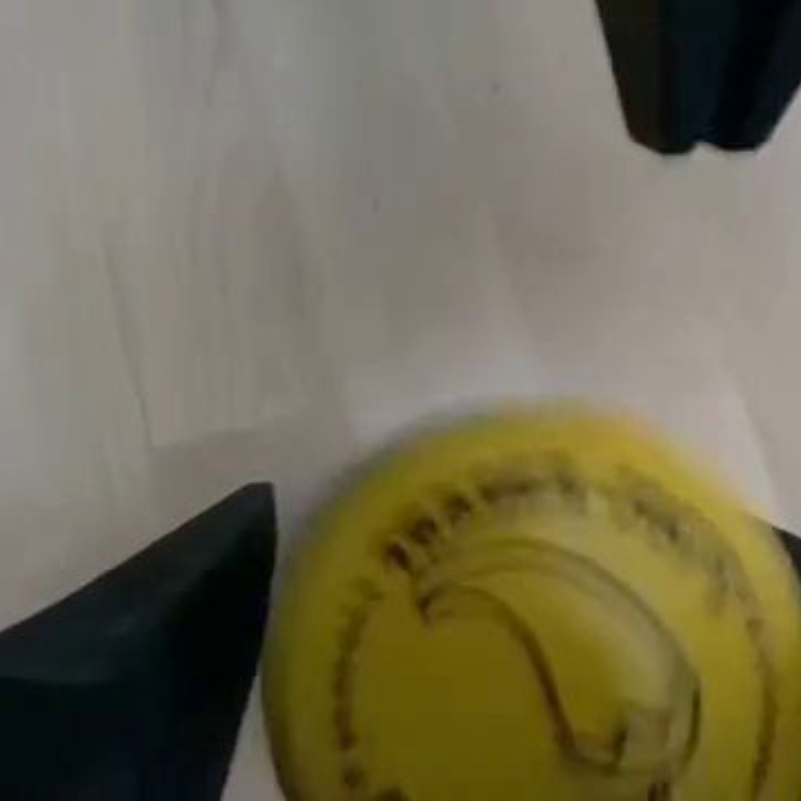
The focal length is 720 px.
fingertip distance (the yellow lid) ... 54 millimetres
